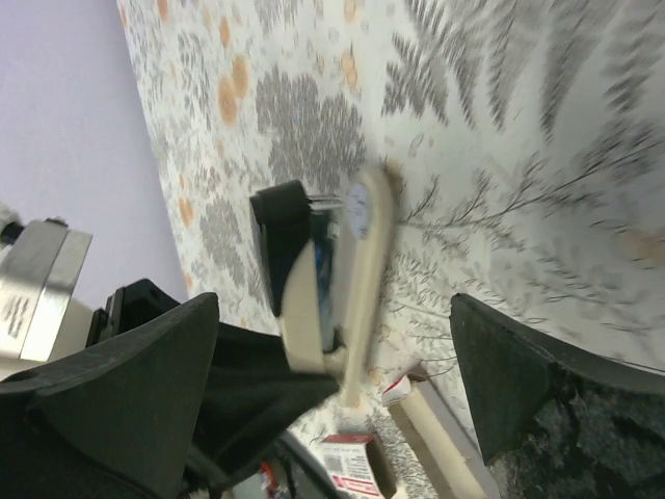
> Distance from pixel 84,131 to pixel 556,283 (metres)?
approx 0.733 metres
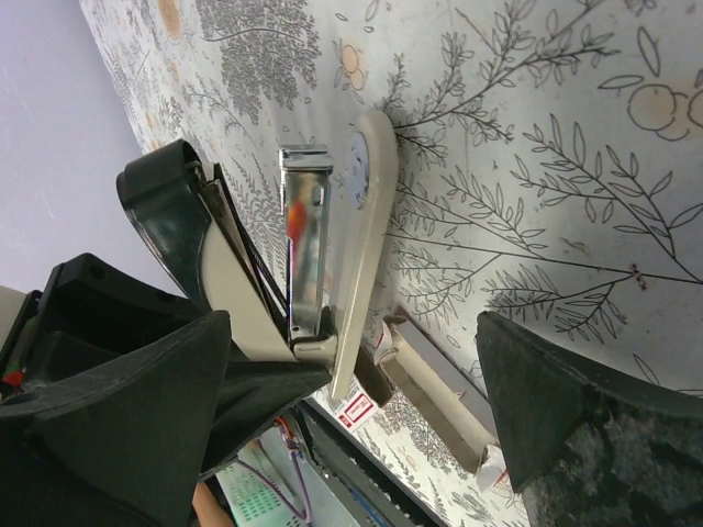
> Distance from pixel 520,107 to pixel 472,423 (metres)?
approx 0.138 metres
